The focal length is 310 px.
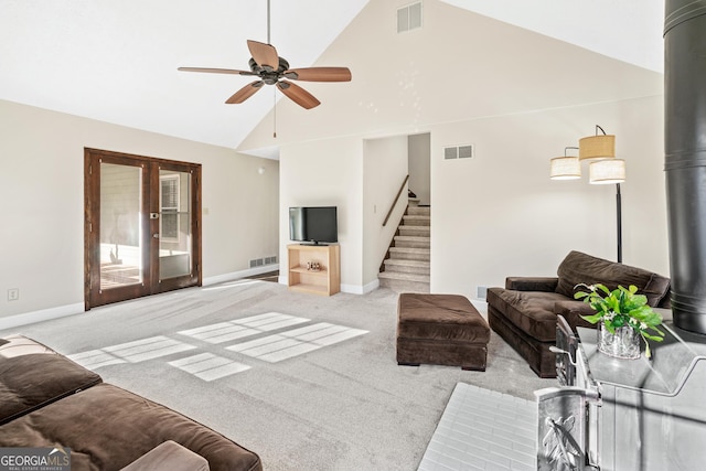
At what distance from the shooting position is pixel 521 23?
12.8 ft

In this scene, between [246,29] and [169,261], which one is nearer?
[246,29]

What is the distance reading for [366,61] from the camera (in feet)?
16.4

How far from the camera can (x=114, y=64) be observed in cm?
382

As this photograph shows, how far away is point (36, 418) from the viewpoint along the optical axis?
1.30 m

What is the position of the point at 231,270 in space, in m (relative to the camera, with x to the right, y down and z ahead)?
(-2.54, 0.74, 6.56)

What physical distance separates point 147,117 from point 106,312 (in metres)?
2.93

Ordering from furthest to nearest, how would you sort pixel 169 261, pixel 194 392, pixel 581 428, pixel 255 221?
pixel 255 221 → pixel 169 261 → pixel 194 392 → pixel 581 428

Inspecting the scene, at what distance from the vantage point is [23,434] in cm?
121

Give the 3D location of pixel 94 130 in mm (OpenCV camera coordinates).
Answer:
(-3679, -1491, 4477)

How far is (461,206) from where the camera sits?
4434mm

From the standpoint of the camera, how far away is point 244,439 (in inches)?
73.8

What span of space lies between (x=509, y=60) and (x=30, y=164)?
619 centimetres

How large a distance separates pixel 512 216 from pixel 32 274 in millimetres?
6182

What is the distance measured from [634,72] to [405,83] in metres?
2.70

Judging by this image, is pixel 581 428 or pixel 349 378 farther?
pixel 349 378

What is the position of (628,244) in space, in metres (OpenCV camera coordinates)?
(3.14, 0.10, 3.59)

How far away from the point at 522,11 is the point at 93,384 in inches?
205

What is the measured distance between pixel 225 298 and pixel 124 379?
8.37 feet

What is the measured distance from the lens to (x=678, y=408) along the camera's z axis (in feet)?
4.59

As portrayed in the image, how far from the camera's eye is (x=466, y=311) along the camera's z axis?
291cm

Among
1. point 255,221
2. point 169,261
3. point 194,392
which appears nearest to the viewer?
point 194,392

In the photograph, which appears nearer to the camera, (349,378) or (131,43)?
(349,378)
